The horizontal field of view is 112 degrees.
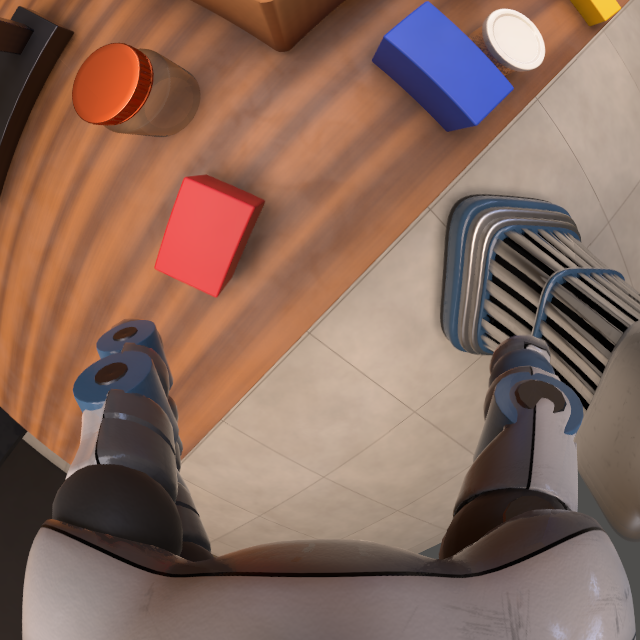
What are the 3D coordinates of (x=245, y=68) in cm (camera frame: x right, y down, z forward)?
(-6.2, -21.0, 21.3)

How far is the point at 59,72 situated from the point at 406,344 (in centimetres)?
122.0

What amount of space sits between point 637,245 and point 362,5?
5.374ft

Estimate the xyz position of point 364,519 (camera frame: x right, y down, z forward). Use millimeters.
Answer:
(277, 1240, 1768)

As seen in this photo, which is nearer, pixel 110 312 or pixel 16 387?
pixel 110 312

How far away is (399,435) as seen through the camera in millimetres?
1417

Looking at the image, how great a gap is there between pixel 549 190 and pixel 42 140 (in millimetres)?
1353

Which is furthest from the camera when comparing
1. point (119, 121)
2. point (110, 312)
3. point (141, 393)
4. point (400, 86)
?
point (110, 312)

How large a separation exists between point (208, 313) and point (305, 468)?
1420mm

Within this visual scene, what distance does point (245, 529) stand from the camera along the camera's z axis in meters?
1.85

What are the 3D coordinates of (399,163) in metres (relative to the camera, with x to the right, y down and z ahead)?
(0.067, -0.133, 0.251)

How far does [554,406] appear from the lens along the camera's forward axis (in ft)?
0.21

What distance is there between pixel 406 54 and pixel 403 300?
0.99 meters

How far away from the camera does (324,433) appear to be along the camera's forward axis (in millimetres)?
1406

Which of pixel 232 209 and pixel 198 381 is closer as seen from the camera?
pixel 232 209

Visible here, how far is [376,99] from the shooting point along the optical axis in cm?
22.7

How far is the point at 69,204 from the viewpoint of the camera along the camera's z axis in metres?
0.26

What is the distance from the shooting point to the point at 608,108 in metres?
0.74

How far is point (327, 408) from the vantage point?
1.34 metres

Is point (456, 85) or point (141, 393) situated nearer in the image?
point (141, 393)

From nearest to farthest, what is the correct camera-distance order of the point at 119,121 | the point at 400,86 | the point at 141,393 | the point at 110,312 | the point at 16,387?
the point at 141,393 < the point at 119,121 < the point at 400,86 < the point at 110,312 < the point at 16,387

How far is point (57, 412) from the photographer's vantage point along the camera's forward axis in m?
0.39

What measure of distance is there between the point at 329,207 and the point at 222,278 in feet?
0.35
